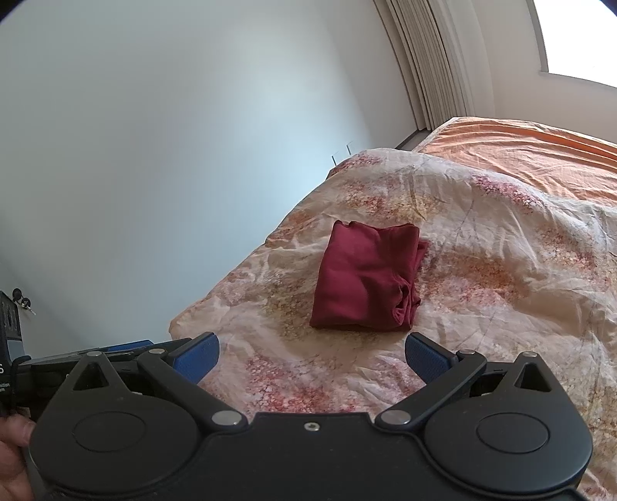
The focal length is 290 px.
In reality, the cloth at <365, 288> is 18.9 cm wide.
Along the camera's viewing axis, the cloth at <365, 288> is 55.0 cm out.
The camera is separated from the orange bedsheet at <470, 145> by 103.5 cm.
